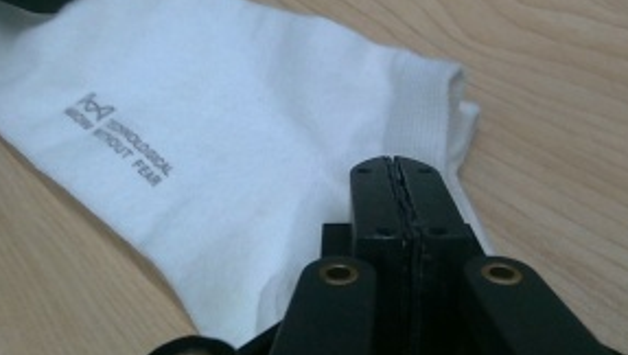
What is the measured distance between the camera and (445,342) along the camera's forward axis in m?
0.078

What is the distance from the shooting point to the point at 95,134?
5.26 inches

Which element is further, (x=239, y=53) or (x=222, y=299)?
(x=239, y=53)

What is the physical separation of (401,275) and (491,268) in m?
0.015

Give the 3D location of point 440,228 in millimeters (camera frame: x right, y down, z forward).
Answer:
(21, 9, 78)

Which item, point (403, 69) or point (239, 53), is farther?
point (239, 53)

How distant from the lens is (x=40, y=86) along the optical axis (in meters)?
0.151

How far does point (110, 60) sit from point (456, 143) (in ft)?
0.363

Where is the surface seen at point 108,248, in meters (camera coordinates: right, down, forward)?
(-0.053, 0.018, 0.128)

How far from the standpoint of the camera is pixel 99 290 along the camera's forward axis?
0.123m

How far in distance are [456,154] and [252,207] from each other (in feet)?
0.161

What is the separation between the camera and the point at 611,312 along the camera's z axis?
0.337 feet

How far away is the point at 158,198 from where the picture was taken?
0.114m

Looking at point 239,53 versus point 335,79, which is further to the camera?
point 239,53

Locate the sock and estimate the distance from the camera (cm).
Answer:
(215, 123), 13.1 cm

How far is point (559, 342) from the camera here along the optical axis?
0.057 m

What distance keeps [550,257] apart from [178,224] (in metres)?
0.087

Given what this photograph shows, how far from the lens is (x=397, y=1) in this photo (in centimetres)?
16.1
